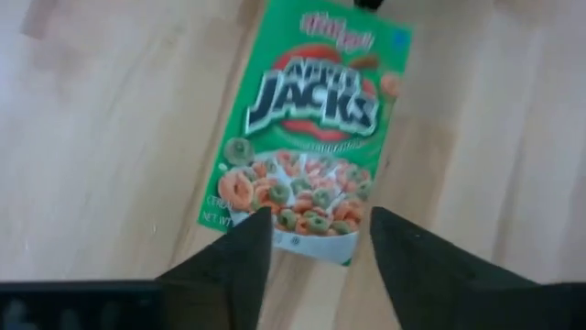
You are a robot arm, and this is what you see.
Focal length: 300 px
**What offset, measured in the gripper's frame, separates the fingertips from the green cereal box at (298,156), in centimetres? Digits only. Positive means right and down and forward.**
[-0.9, -1.5, +2.9]

